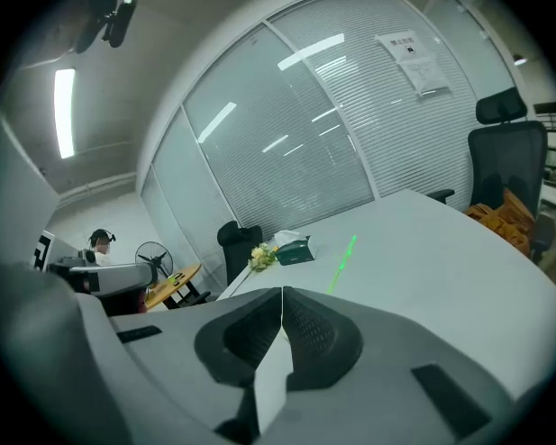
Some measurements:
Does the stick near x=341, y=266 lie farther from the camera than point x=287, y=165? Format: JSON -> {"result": false}
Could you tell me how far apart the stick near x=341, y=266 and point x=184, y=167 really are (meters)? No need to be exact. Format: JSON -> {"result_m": 1.66}
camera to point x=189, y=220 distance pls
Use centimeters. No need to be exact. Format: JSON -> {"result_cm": 153}
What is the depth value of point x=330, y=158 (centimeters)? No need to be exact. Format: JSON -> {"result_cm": 75}
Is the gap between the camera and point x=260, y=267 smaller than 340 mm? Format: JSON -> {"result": false}
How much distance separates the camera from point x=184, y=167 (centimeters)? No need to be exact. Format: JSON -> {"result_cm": 125}
